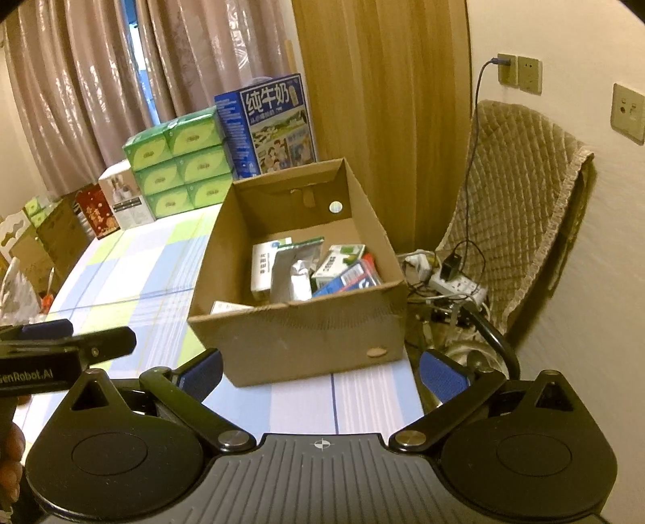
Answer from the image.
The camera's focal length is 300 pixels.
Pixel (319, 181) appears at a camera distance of 0.520 m.
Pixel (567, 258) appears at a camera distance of 0.520 m.
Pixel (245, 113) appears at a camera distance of 0.582 m.
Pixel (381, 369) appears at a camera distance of 0.341 m.
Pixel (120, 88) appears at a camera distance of 1.122 m.
